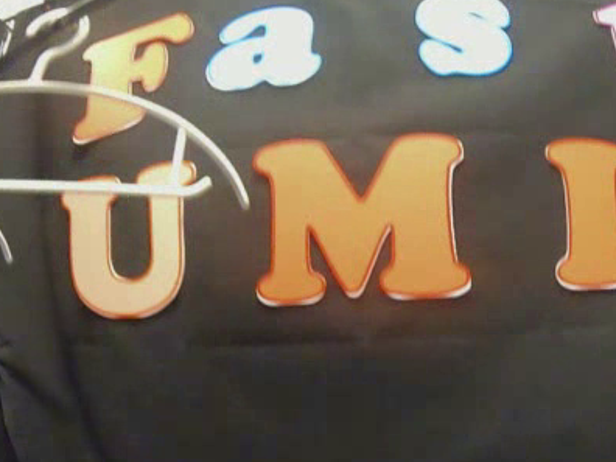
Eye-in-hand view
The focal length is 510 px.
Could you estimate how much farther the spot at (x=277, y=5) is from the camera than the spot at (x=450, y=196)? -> around 0.162 meters
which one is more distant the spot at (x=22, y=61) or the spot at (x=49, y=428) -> the spot at (x=22, y=61)
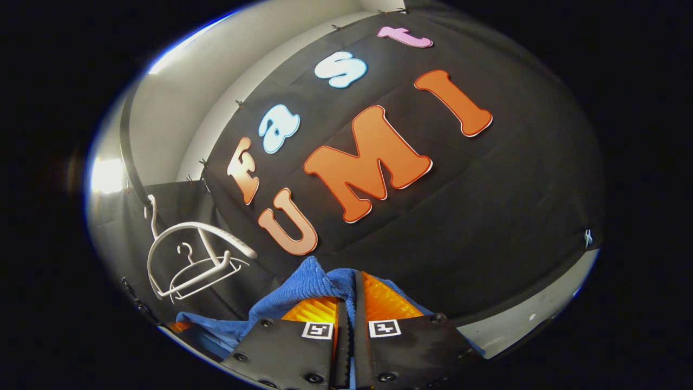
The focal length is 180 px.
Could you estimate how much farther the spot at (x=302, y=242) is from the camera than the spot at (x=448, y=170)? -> around 0.208 meters
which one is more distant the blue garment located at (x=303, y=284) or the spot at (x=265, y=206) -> the spot at (x=265, y=206)
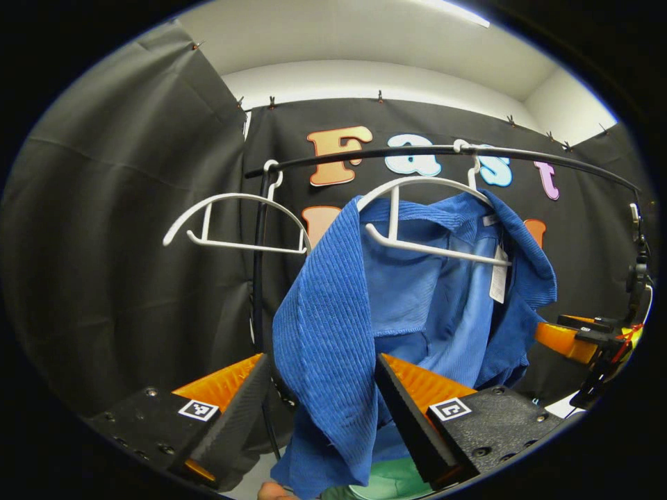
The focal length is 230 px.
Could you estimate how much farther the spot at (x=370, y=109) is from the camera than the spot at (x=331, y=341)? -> around 0.715 meters
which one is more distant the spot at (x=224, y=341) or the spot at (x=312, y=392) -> the spot at (x=224, y=341)
